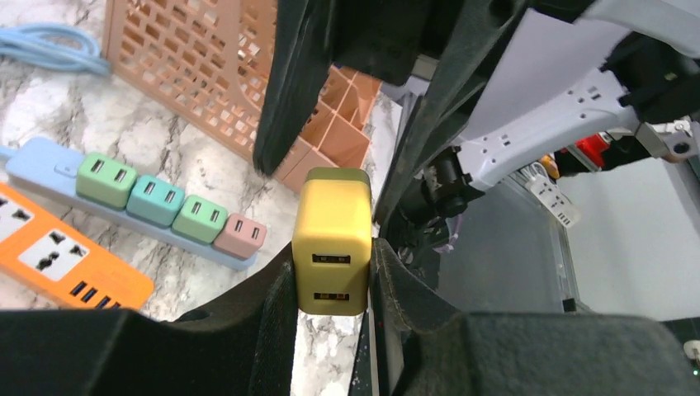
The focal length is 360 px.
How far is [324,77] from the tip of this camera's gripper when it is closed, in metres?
0.08

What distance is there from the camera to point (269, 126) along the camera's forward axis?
0.13 meters

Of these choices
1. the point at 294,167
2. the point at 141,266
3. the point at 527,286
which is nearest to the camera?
the point at 141,266

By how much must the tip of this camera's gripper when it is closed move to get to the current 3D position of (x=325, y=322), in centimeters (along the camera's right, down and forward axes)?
(-2.7, 13.0, 29.3)

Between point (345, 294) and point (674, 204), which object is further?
point (674, 204)

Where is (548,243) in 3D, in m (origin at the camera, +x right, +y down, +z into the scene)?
(0.486, 0.103, 0.887)

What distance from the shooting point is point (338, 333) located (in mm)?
445

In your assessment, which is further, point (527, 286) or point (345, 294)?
point (527, 286)

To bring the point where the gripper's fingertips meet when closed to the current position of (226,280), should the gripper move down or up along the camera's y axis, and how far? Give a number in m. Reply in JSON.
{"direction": "down", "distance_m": 0.068}

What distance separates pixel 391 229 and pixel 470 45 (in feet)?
1.49

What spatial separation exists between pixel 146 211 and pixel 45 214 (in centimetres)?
7.6

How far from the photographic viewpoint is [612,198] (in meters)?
2.29

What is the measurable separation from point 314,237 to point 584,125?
41.0cm

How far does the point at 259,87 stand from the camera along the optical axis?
498mm

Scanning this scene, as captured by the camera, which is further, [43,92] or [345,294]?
[43,92]

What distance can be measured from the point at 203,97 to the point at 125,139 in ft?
0.32

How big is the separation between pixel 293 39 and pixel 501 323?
12.1 cm

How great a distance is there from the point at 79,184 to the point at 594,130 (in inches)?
20.67

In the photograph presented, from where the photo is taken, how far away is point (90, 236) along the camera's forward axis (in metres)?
0.34

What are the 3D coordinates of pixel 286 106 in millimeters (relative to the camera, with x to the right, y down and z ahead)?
(-25, -36, 135)

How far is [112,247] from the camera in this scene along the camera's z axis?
0.34m

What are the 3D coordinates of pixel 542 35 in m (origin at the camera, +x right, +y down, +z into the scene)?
(0.342, -0.302, 0.640)

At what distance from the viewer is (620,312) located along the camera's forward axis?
1942 mm

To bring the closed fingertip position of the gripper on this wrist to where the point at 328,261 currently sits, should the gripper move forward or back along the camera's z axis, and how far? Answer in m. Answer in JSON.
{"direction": "back", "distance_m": 0.030}

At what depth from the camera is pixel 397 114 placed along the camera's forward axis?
2.431 feet

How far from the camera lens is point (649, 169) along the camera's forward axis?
2.22 metres

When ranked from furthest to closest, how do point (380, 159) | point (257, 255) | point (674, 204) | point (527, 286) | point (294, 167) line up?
point (674, 204), point (527, 286), point (380, 159), point (294, 167), point (257, 255)
